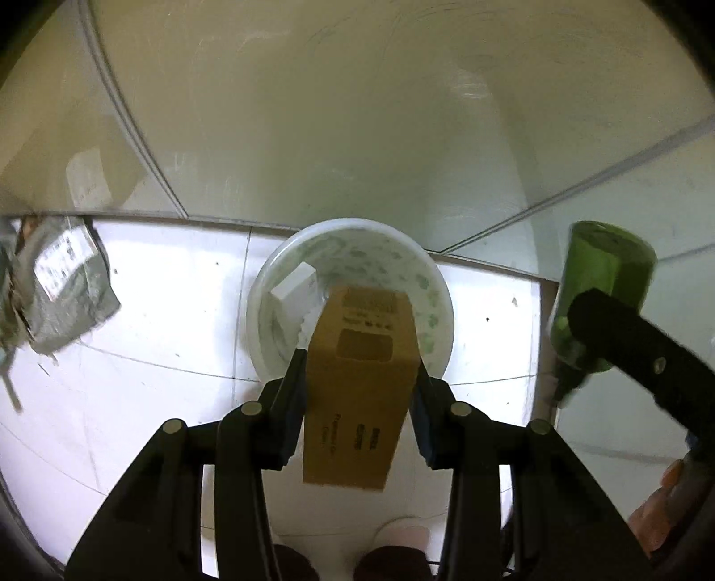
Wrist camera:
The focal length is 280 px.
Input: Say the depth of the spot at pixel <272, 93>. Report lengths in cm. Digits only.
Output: 12.1
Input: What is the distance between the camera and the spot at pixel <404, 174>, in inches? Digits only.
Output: 8.1
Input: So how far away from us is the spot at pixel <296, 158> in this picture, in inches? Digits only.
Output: 7.4
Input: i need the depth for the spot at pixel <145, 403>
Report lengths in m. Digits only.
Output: 0.275
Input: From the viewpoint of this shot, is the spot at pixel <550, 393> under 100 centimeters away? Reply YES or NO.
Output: YES
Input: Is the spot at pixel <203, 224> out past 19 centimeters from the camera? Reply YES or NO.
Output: YES
